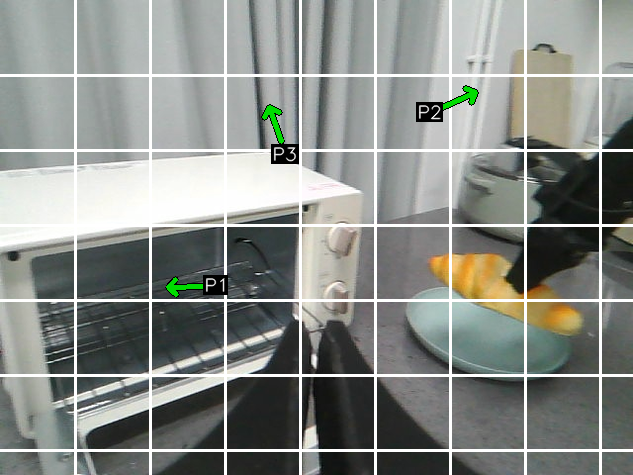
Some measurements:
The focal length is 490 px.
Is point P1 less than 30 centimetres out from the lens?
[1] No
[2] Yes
1
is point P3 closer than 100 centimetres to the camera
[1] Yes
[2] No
1
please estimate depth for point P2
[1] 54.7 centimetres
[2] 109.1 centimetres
2
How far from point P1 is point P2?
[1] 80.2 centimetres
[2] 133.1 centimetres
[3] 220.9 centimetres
1
